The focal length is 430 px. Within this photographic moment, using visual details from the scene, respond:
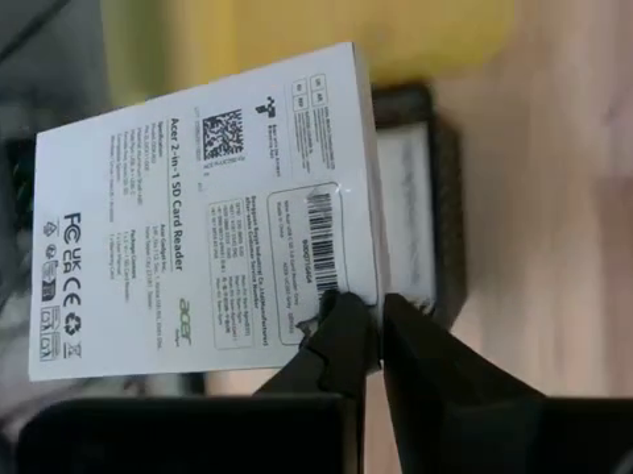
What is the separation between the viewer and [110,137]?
139mm

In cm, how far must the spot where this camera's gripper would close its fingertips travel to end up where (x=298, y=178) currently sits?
4.1

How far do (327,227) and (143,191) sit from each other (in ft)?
0.198

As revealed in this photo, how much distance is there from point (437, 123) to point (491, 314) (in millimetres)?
95

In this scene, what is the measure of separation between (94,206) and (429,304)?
5.32 inches

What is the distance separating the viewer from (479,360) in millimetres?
69

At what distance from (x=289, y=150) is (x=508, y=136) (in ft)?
0.384

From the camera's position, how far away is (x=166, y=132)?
5.16 inches

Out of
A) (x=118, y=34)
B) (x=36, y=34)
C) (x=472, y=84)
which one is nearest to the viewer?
(x=472, y=84)

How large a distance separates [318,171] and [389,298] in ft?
0.123

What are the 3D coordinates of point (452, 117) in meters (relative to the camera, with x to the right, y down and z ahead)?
(0.065, -0.057, 0.201)

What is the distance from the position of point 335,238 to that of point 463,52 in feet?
0.440

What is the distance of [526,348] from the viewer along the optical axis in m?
0.194

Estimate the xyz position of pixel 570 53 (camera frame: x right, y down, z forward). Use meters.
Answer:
(0.100, -0.073, 0.163)

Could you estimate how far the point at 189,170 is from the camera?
126 millimetres

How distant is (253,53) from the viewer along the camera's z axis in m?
0.290

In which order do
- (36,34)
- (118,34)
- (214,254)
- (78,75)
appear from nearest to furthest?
1. (214,254)
2. (118,34)
3. (78,75)
4. (36,34)

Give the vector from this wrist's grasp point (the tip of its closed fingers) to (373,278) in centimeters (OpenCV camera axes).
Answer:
(-0.2, -1.0, -0.5)

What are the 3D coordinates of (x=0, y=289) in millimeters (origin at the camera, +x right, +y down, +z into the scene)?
(-1715, 285, 2388)

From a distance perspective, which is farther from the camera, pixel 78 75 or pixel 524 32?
pixel 78 75

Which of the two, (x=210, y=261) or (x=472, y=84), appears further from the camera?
(x=472, y=84)

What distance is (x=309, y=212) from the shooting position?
0.111m

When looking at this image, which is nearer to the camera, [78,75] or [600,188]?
[600,188]

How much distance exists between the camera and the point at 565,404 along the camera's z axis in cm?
3.4

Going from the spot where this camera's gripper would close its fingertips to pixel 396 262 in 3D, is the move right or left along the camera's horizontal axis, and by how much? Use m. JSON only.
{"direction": "right", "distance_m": 0.021}

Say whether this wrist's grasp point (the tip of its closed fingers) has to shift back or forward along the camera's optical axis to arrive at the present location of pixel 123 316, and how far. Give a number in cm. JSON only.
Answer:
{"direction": "forward", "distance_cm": 2.0}

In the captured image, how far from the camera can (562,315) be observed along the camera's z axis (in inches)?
7.10
